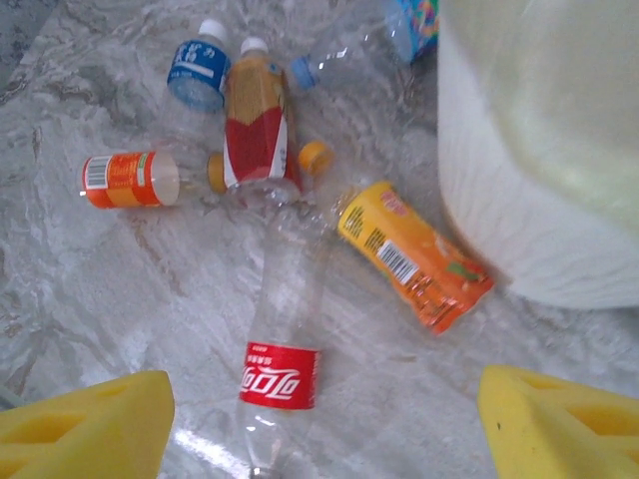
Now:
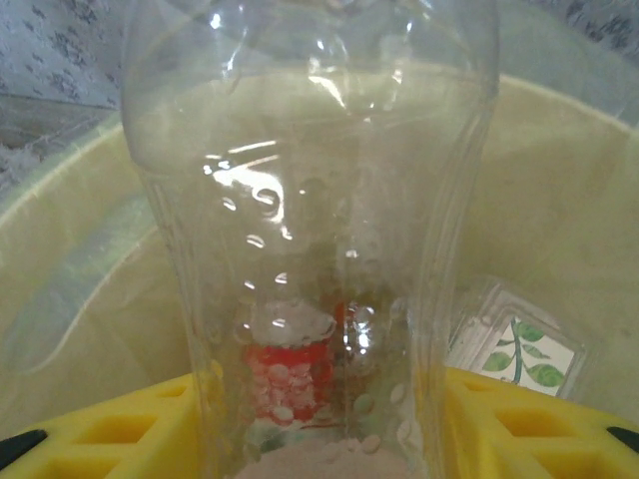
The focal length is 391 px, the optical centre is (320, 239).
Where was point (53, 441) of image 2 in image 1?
on the gripper
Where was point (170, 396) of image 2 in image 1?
on the gripper
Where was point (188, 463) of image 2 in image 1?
on the gripper
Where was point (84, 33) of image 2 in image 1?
out of view
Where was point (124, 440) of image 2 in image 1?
on the gripper
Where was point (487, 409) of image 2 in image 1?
on the gripper
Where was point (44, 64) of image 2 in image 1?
out of view
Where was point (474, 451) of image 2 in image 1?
on the gripper
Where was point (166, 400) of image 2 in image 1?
on the gripper
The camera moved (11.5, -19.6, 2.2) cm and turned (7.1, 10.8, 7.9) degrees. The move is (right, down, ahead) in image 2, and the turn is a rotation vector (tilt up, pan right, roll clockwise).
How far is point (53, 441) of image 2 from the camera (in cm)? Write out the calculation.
Same point in image 1: it moves with the camera, so can't triangulate
Depth ~ 6.1 cm
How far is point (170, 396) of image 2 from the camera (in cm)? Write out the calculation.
Same point in image 1: it moves with the camera, so can't triangulate
Depth ~ 7.7 cm
